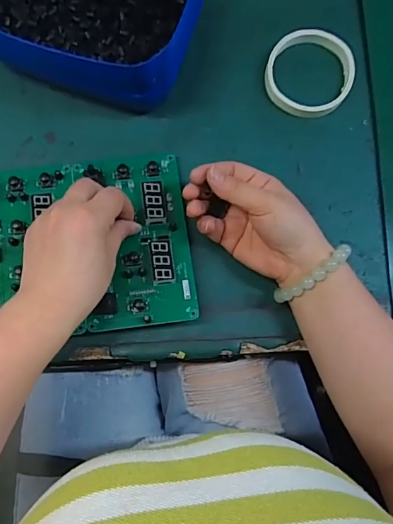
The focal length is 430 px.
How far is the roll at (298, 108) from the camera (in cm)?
43.7
